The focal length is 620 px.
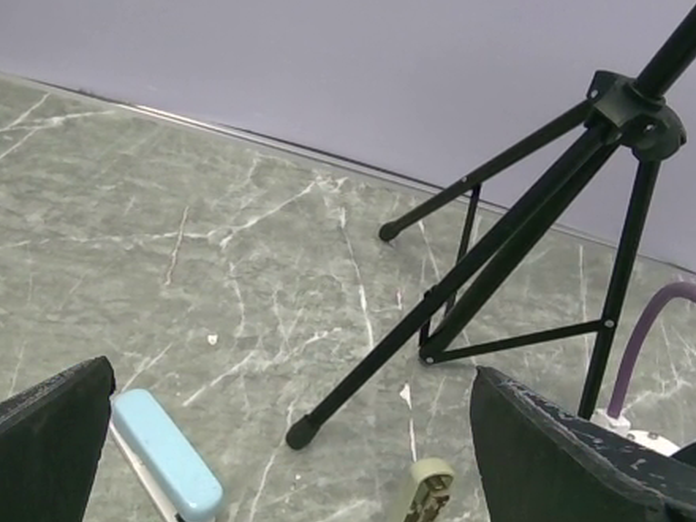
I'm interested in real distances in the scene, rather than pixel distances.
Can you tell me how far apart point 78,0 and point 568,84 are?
1.691 feet

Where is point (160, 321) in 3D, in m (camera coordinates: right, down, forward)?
(-0.155, 0.051, 0.504)

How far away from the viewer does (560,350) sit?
66.5 cm

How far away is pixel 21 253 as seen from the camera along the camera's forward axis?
49.8 centimetres

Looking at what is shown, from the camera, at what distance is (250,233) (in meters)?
0.613

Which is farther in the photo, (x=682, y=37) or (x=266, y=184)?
(x=266, y=184)

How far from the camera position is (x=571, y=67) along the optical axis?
0.680 metres

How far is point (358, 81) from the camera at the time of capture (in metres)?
0.689

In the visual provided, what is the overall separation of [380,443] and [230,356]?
0.143 metres

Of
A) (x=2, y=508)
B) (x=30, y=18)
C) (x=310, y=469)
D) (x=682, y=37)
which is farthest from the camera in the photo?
(x=30, y=18)

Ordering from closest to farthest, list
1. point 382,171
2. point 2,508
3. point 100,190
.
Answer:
1. point 2,508
2. point 100,190
3. point 382,171

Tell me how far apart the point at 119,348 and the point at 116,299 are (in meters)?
0.049

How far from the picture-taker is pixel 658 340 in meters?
0.745

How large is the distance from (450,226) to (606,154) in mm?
355

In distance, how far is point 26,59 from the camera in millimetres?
652

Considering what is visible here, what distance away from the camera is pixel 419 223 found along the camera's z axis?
724mm

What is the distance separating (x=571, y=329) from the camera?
49.6cm

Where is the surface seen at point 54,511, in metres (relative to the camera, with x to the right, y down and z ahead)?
(-0.056, 0.048, 0.112)

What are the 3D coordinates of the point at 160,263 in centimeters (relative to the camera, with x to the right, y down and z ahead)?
(-16.7, 0.2, 54.6)

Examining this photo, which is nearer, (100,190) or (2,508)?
(2,508)

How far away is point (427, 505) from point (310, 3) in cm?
48.4

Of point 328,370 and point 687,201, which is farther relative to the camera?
point 687,201

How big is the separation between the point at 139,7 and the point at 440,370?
46.3cm
